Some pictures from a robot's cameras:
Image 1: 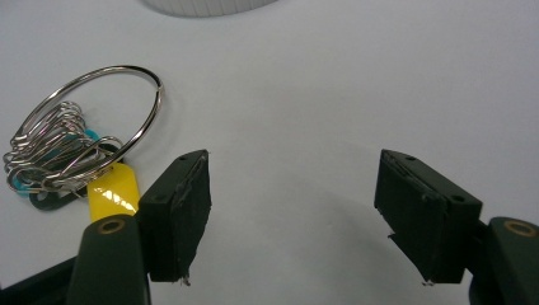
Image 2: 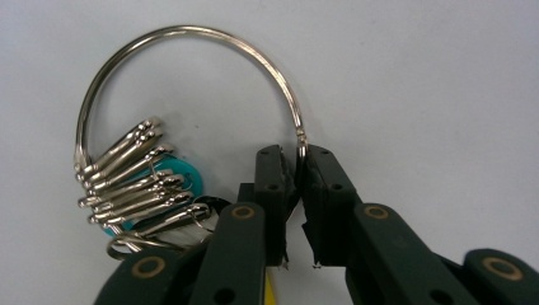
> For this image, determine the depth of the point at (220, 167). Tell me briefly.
Estimated at 11.2 cm.
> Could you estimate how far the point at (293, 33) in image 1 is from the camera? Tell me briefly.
It's about 18.7 cm away.
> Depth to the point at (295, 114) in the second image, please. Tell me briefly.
It's about 10.5 cm away.
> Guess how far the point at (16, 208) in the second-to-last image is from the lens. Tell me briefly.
The depth is 14.4 cm.
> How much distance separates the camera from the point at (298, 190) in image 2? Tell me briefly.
The depth is 9.3 cm.
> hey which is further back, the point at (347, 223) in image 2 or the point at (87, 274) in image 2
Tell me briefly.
Farther: the point at (87, 274) in image 2
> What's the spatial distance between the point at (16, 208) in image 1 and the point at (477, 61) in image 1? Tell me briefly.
Straight line: 26.8 cm.
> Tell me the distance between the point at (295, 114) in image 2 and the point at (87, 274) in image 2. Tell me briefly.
Somewhere around 11.7 cm.
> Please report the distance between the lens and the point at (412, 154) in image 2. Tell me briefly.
Its depth is about 11.0 cm.
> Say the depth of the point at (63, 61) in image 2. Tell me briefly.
That's 10.6 cm.
